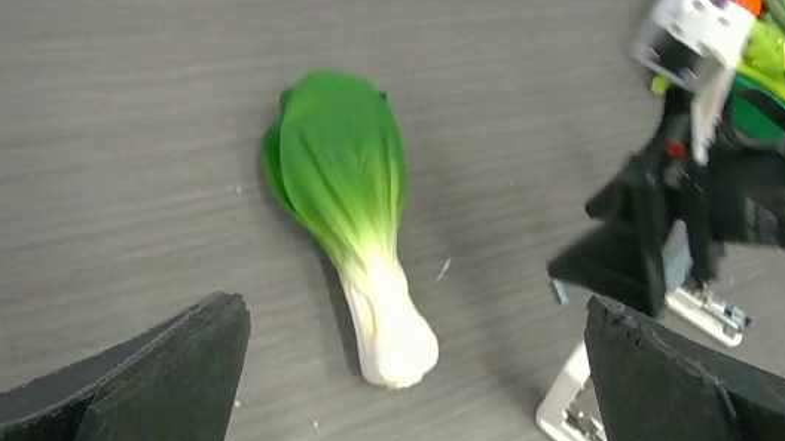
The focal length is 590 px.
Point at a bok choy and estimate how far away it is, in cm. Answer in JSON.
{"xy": [332, 152], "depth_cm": 41.8}
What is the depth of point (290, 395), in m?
0.41
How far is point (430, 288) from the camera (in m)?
0.48
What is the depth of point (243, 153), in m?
0.47
